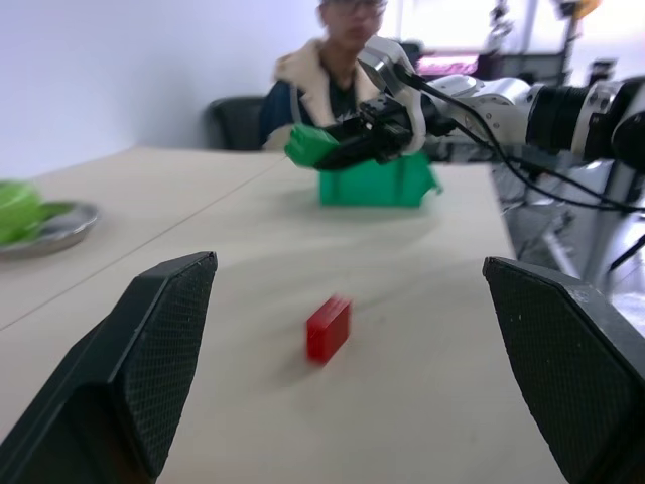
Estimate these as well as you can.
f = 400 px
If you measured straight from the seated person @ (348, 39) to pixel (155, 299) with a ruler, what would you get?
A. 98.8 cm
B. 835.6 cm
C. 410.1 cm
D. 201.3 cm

A

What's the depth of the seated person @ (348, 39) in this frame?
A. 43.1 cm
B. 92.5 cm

B

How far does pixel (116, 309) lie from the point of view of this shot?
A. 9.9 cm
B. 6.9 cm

B

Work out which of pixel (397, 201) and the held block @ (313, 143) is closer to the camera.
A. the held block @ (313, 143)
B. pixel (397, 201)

A

